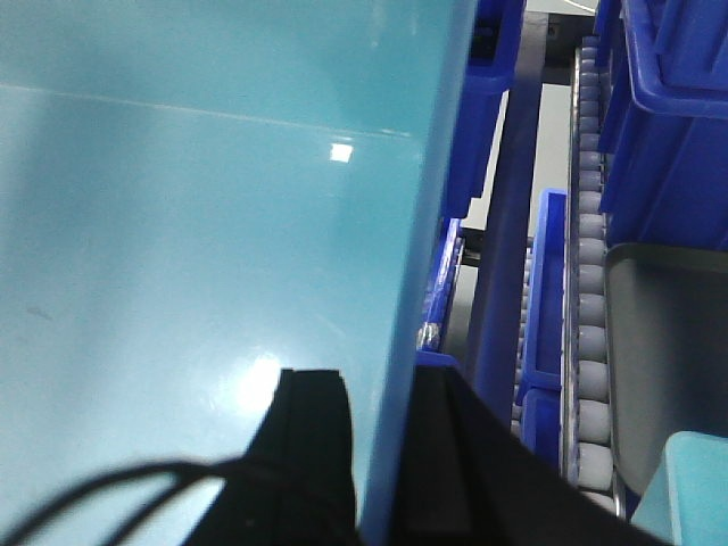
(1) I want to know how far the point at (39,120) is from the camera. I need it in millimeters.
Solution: 237
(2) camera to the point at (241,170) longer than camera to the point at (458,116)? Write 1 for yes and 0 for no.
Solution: 0
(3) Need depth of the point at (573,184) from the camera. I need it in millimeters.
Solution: 642
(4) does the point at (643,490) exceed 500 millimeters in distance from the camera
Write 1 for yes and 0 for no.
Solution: 0
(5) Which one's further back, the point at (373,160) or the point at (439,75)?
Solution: point at (373,160)
